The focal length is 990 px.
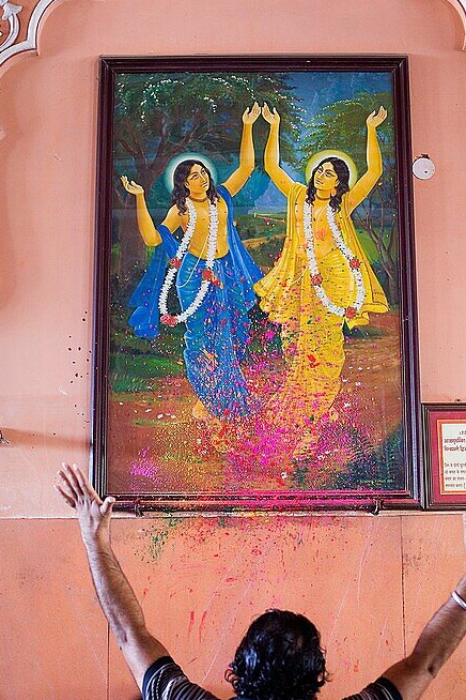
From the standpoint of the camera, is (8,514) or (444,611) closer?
(444,611)

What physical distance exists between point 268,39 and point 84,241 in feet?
3.53

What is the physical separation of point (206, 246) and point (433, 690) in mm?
1802

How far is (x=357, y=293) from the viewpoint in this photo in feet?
12.2

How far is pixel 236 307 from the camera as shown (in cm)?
370

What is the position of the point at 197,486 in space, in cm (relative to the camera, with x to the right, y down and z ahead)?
(-13, 49, 354)

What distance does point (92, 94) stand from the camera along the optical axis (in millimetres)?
3969

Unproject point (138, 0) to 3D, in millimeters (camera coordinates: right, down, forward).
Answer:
(-374, -1379, 4052)

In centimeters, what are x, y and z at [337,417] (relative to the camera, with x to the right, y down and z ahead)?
(38, 25, 359)

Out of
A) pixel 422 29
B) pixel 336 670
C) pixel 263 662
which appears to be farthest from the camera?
pixel 422 29

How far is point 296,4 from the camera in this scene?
4015mm

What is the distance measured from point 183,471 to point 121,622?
1.38 m

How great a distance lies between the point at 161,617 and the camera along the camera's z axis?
343 centimetres

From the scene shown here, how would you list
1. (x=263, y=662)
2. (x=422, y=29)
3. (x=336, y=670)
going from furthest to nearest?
(x=422, y=29) → (x=336, y=670) → (x=263, y=662)

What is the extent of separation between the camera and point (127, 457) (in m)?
3.57

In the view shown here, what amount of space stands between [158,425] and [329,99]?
143 cm

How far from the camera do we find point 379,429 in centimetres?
358

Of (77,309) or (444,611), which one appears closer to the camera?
(444,611)

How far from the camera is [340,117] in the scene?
12.7 ft

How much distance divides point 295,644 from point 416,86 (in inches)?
103

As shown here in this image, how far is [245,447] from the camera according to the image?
11.7 feet

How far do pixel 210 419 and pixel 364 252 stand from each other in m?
0.86
